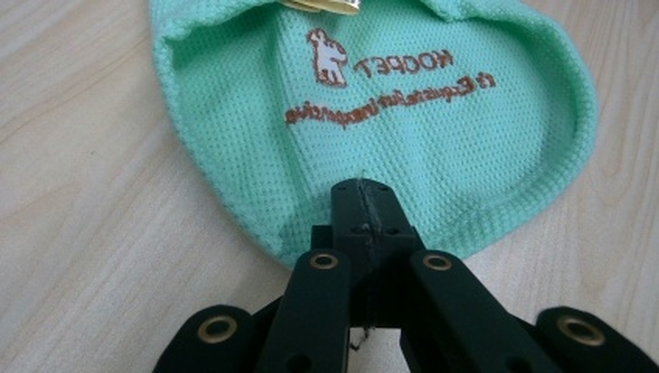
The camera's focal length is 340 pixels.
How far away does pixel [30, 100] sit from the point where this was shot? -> 11.6 cm.
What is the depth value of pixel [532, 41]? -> 15.4 cm.
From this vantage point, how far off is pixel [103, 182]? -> 10.9 cm.
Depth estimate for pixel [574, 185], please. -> 12.9 cm.
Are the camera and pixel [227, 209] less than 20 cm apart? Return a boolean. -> True
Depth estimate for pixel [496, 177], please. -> 11.4 cm.
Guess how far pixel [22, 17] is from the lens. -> 12.8 cm.
